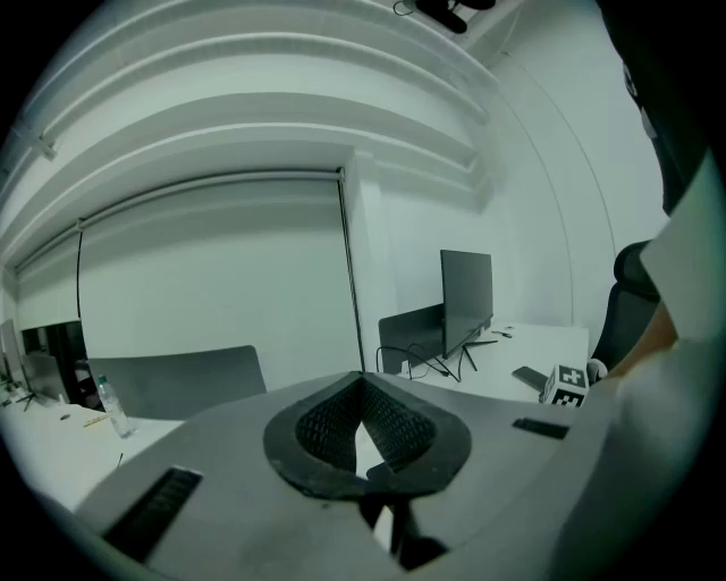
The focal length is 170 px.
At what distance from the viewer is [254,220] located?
26.80 inches

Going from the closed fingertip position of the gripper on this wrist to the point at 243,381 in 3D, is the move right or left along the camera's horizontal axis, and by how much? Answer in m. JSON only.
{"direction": "left", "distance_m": 0.373}

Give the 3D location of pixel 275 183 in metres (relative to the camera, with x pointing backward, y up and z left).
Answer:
(-0.710, 0.521, 0.423)

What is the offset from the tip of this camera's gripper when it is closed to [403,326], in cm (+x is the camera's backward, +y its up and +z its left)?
(-54.7, -9.3, -15.7)

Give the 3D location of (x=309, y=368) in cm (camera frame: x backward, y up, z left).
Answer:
(-76.2, -38.1, 25.2)

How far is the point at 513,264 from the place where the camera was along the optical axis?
930 millimetres

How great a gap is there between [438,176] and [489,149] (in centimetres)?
57.8

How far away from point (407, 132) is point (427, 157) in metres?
0.191

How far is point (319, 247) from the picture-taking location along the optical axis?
79.6 cm

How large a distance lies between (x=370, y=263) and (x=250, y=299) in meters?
0.544

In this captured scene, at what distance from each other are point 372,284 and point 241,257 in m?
0.591

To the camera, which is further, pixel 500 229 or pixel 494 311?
pixel 494 311

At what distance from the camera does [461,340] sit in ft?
1.945

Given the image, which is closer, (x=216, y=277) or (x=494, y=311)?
(x=216, y=277)

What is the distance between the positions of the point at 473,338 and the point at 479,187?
107.7 centimetres

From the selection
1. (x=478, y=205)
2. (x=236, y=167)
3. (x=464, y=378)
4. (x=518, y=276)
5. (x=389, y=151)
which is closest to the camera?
(x=464, y=378)

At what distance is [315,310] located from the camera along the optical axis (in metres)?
0.785

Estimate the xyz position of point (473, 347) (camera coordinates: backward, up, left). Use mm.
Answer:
(-748, -295, -564)

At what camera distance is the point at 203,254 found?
0.592m

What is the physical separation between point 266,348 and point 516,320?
1522 millimetres

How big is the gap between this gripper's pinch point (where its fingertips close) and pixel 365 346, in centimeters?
75.5

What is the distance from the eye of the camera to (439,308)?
0.738 metres

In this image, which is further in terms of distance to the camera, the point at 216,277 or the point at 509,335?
the point at 509,335

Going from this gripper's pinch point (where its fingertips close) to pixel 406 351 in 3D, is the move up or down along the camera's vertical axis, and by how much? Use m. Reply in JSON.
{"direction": "down", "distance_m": 0.199}

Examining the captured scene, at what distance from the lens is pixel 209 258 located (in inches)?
23.74

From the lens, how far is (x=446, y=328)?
1.692ft

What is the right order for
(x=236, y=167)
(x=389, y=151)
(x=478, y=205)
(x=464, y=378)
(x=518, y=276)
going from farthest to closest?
(x=478, y=205) > (x=518, y=276) > (x=389, y=151) > (x=236, y=167) > (x=464, y=378)
